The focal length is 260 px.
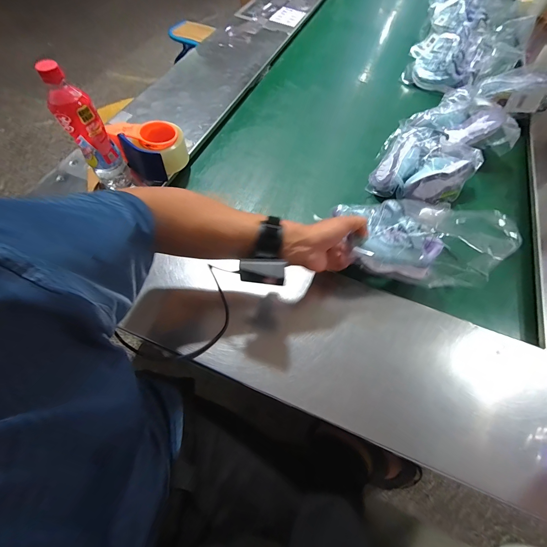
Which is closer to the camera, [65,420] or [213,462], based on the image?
[65,420]

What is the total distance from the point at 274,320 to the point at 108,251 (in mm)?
357

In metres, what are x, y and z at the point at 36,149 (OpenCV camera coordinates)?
(-1.359, -0.708, 1.507)

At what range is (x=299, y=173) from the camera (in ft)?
2.133

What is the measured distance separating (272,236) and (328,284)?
0.249 m

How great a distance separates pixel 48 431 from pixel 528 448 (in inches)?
22.77

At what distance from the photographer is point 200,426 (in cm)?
44.1

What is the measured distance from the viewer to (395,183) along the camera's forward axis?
1.918 ft

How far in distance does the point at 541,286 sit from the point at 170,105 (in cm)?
94.5

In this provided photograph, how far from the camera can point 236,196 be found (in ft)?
1.959

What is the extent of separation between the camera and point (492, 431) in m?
0.397

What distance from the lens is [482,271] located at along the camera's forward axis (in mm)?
420

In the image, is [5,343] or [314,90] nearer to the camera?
[5,343]

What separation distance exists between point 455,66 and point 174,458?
1.197 meters

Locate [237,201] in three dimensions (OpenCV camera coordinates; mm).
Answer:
(-81, -162, 590)

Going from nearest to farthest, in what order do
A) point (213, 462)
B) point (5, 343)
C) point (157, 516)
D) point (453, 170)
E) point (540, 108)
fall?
point (5, 343), point (157, 516), point (213, 462), point (453, 170), point (540, 108)

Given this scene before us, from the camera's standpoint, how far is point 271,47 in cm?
87.1

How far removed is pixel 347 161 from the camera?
66.8cm

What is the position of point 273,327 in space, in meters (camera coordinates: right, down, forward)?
(0.000, 0.112, 0.546)

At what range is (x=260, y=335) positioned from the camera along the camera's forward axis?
1.785 ft

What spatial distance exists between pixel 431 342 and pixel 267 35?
109.3 centimetres

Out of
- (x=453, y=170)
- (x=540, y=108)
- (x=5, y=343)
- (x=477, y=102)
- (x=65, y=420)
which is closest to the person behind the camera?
(x=5, y=343)

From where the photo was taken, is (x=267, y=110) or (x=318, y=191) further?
(x=267, y=110)
